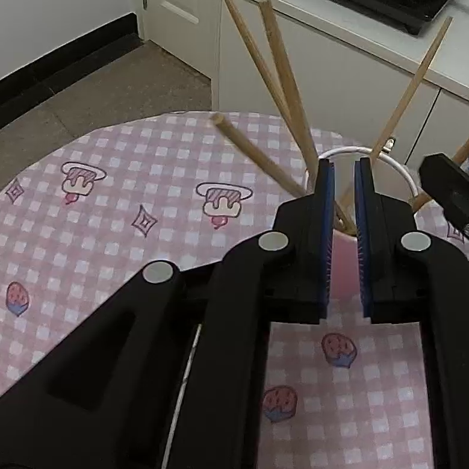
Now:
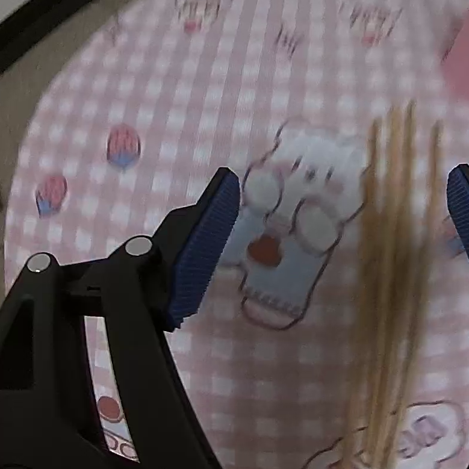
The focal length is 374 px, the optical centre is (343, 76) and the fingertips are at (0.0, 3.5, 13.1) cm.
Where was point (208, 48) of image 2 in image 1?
[81, 222]
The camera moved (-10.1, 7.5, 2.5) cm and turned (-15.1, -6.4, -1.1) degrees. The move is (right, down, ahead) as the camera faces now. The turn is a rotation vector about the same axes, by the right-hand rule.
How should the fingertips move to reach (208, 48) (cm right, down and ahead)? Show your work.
Match in image 1: (81, 222)
Lens distortion: too large to triangulate
Depth ≈ 28.1 cm
Right of the camera ≈ -10.7 cm
Down from the camera ≈ -2.2 cm
Offset = (right, down, depth) − fingertips = (-10.7, -2.2, 28.1) − (0.0, 3.5, 13.1) = (-10.7, -5.7, 15.0) cm
Between the fingers? no
